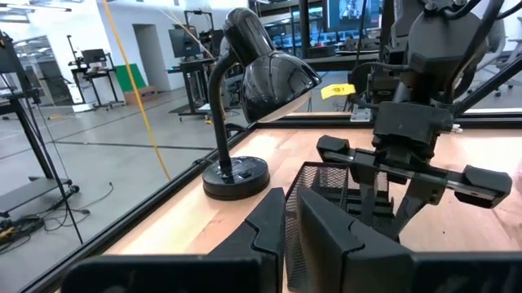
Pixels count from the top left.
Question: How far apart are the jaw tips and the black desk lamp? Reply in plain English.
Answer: The fingertips are 0.256m from the black desk lamp.

